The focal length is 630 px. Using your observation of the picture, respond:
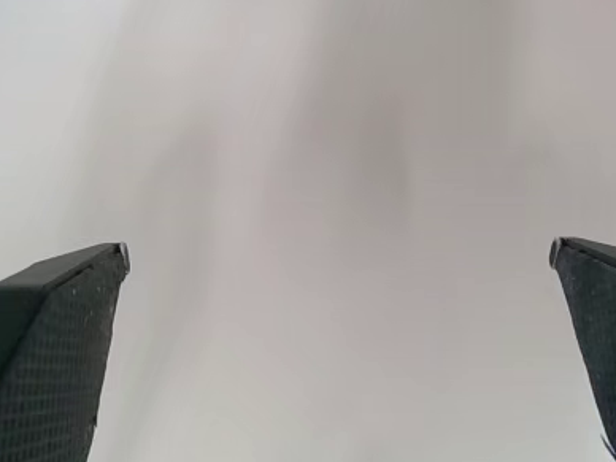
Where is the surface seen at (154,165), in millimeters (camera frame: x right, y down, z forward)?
(-39, -17, 161)

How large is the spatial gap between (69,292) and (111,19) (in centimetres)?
11.9

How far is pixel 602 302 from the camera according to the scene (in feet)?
0.29

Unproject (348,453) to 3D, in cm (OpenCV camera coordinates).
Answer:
(0.7, 4.1, 11.6)

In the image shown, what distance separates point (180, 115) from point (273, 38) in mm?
33

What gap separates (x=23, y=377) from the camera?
0.218 ft

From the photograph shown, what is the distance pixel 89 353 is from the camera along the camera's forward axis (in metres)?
0.09

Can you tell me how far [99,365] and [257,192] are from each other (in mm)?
72

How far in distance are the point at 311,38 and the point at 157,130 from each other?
48mm

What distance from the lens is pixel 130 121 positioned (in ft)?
0.54

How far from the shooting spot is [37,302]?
0.07 m

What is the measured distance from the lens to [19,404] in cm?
6.6

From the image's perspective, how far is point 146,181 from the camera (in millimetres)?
159

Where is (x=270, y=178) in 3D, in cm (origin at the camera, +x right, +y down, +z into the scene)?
(-0.9, -1.3, 15.6)

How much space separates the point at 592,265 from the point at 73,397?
7.4 centimetres

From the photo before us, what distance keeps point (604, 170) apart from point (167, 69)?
0.11 m

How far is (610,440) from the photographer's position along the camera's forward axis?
85 millimetres

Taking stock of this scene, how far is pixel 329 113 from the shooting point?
0.524 ft
